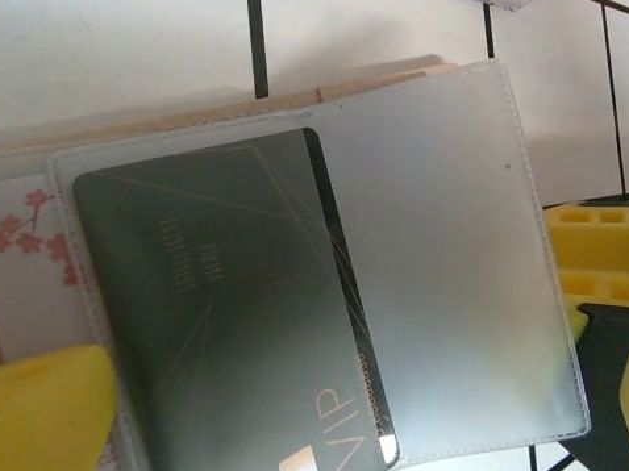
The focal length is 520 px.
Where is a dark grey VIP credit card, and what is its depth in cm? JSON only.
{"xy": [219, 312], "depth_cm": 10.5}
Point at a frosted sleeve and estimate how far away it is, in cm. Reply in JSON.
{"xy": [454, 259], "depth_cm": 12.2}
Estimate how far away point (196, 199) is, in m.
0.106
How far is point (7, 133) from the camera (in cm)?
9.6
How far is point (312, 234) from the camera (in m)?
0.119
